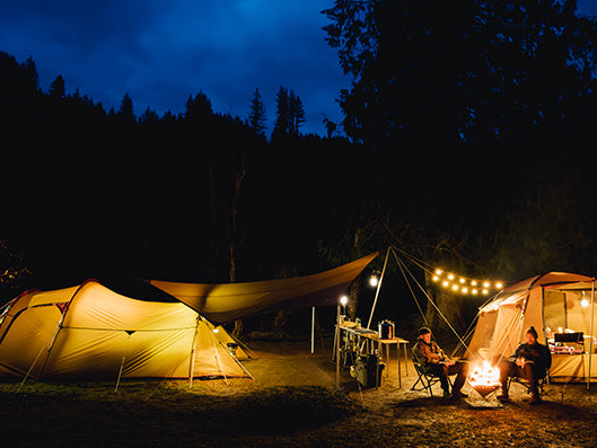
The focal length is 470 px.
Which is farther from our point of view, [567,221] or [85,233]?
[85,233]

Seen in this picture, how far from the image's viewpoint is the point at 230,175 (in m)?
17.8

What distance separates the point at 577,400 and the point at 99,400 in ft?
24.6

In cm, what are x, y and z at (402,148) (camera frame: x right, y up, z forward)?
(277, 201, 1217)

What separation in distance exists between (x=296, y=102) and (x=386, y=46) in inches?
2189

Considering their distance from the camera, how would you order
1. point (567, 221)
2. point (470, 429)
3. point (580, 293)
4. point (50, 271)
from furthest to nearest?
point (50, 271), point (567, 221), point (580, 293), point (470, 429)

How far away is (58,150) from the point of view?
32013mm

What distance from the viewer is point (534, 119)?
1113 centimetres

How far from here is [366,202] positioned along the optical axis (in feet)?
43.7

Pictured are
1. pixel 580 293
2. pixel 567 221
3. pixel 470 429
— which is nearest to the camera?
pixel 470 429

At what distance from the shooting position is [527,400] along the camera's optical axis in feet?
24.3

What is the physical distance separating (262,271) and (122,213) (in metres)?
9.82

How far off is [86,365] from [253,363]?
3.48 m

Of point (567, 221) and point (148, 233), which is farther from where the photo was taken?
point (148, 233)

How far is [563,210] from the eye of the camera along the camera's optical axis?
1214 centimetres

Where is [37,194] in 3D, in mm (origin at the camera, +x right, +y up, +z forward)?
(-14618, 1719, 28178)

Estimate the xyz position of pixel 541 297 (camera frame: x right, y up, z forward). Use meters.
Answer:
(4.72, -1.42, 8.76)

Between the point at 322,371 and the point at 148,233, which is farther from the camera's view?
the point at 148,233

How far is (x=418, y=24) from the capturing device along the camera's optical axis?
11.6 metres

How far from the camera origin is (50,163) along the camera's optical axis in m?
30.7

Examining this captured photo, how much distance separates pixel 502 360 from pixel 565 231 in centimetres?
654

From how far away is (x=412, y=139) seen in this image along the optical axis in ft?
39.0

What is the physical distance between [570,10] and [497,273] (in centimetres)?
713
